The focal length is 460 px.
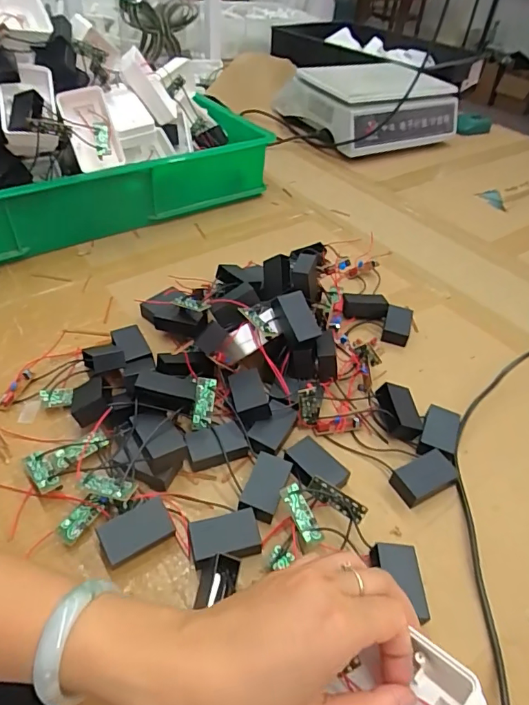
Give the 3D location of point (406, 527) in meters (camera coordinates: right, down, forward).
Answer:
(0.111, 0.137, 0.363)

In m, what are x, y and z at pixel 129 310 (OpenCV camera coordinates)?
(-0.150, -0.046, 0.514)

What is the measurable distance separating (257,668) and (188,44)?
159.2cm

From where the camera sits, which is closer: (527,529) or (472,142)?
(527,529)

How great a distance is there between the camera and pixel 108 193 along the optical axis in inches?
23.57

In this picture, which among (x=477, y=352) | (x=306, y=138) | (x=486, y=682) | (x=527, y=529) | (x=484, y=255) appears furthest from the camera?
(x=306, y=138)

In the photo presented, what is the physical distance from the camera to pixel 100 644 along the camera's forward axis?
214 millimetres

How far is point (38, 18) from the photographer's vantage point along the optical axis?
1.694 ft

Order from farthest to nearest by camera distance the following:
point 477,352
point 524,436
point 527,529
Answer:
point 477,352 → point 524,436 → point 527,529

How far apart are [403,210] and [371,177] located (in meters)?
0.12

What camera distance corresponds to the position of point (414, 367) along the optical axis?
49.1 cm

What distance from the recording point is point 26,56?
0.52 m

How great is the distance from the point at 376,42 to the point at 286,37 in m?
0.26

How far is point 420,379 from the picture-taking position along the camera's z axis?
0.48 metres

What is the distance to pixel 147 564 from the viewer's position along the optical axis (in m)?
0.33

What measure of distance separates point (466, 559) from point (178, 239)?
49.8cm

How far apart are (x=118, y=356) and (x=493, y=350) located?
399 mm

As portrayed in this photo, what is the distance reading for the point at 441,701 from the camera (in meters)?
0.23

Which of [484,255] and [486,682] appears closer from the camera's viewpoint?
[486,682]

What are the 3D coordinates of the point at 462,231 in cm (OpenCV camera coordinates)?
(31.5, -19.2, 73.9)

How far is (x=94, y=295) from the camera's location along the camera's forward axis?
0.54m

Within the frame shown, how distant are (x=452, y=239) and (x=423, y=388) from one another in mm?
361

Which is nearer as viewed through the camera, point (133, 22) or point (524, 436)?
point (524, 436)
